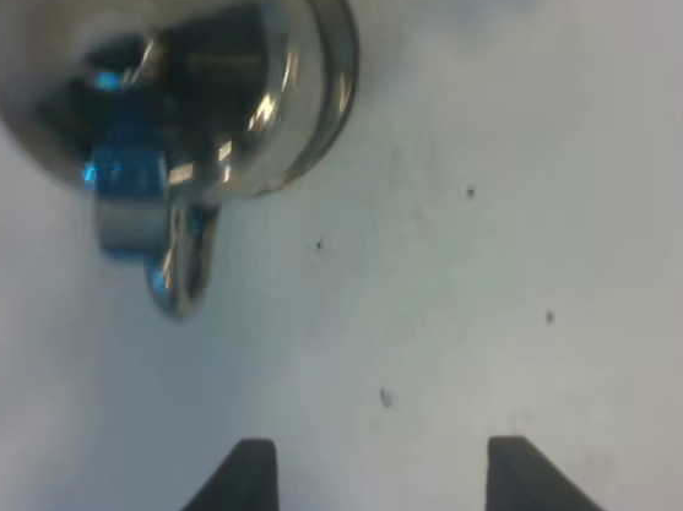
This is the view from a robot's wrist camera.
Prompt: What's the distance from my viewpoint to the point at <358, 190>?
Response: 27.4 centimetres

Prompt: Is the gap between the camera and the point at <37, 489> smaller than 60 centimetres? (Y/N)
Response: Y

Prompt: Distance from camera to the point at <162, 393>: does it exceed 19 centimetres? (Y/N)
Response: Y

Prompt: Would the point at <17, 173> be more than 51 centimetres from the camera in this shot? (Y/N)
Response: N

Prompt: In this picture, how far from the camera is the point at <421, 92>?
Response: 27.1 centimetres

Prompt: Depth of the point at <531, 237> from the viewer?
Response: 27.9 centimetres

